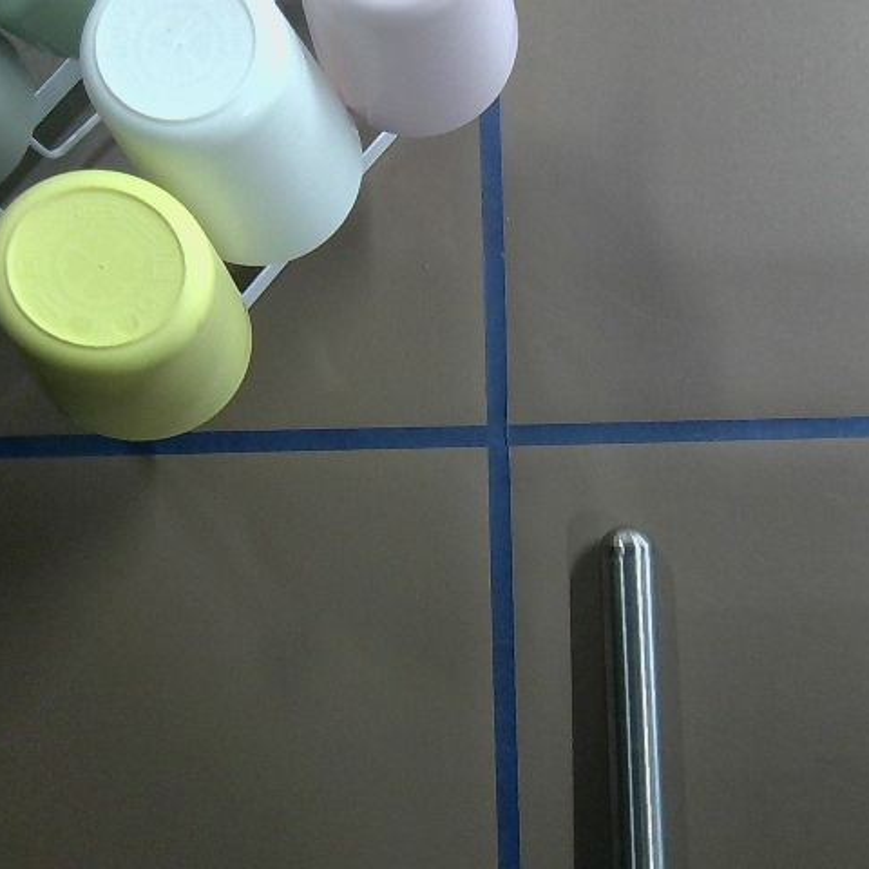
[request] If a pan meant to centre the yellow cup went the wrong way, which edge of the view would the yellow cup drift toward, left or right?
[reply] left
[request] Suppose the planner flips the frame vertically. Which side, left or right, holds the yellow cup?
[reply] left
